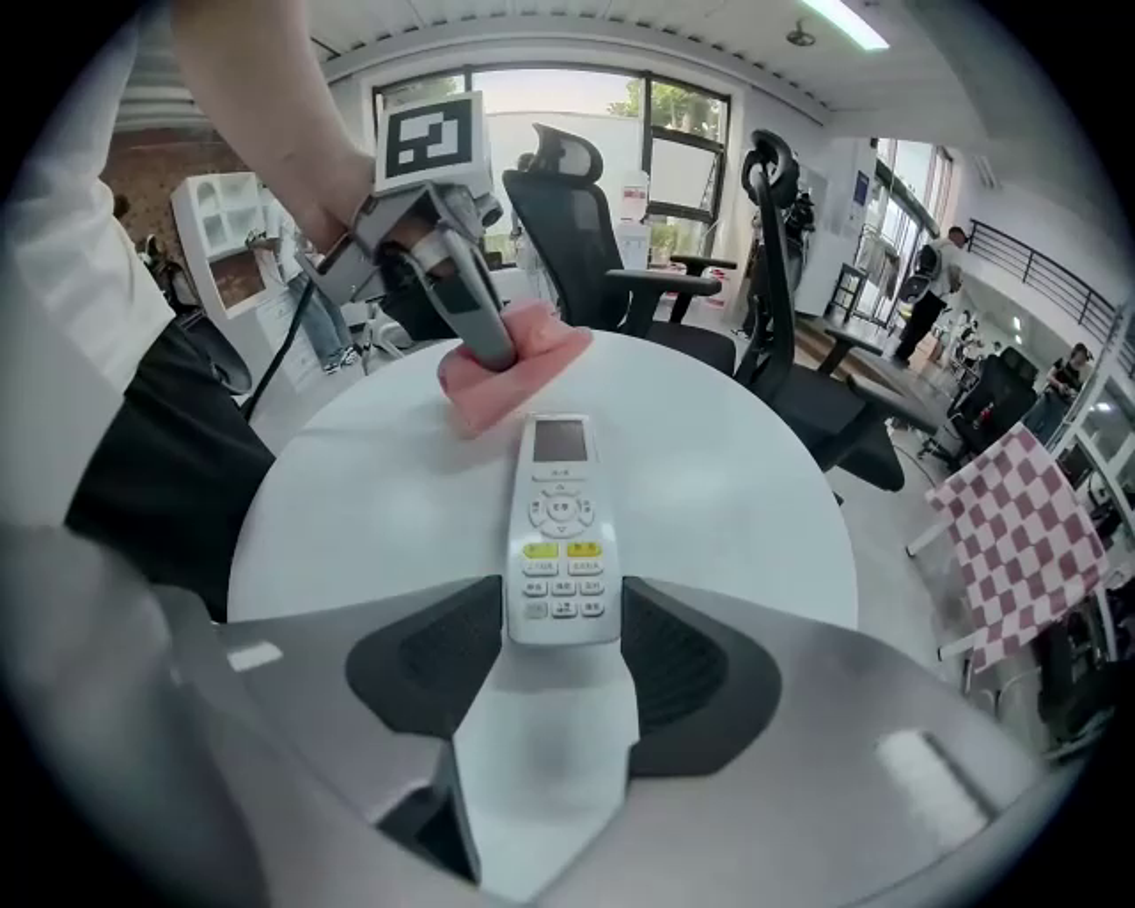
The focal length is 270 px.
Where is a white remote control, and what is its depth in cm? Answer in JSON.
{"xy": [561, 575], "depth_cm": 11.2}
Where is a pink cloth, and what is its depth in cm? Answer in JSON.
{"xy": [483, 396], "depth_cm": 18.0}
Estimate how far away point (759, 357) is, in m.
0.661
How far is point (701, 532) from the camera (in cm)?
15.3
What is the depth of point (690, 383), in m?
0.263
